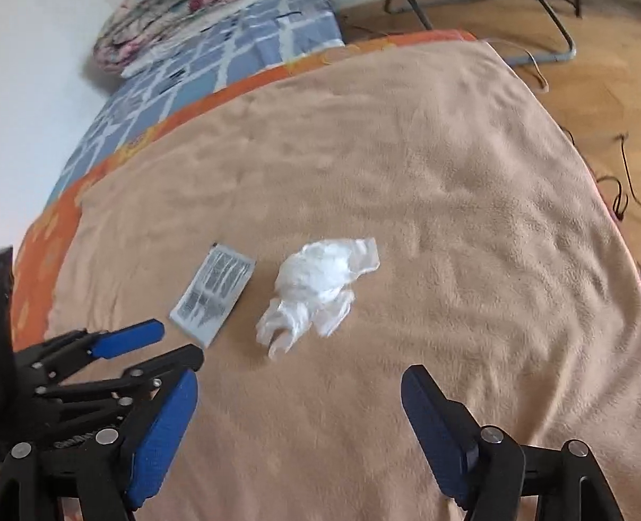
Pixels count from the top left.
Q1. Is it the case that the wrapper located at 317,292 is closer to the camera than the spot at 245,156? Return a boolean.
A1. True

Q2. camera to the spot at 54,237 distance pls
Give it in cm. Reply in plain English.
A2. That's 51.6 cm.

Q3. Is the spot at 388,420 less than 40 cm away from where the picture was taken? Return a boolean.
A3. True

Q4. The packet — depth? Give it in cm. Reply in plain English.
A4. 25.6 cm from the camera.

